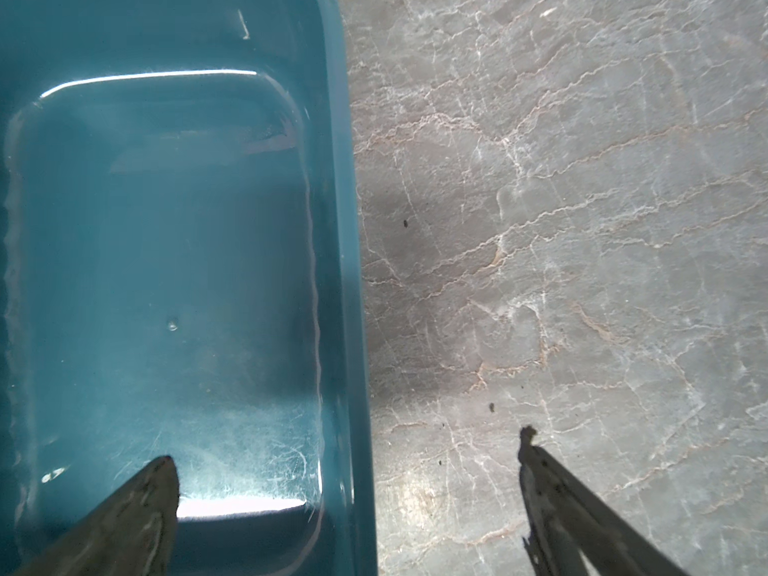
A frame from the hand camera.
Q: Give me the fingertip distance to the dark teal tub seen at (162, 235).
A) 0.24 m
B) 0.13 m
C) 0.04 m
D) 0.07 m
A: B) 0.13 m
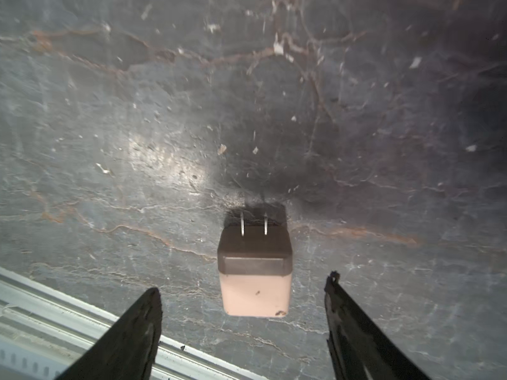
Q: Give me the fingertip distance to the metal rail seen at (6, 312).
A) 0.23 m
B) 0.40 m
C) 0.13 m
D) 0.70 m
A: A) 0.23 m
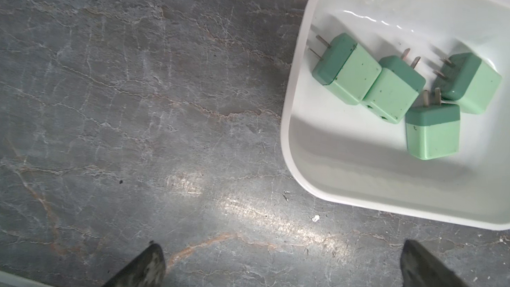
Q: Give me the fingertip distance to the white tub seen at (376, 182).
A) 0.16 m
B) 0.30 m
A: A) 0.16 m
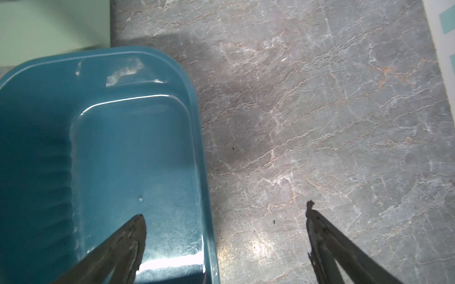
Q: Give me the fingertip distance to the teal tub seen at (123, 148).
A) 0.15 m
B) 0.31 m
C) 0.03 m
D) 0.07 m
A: A) 0.15 m
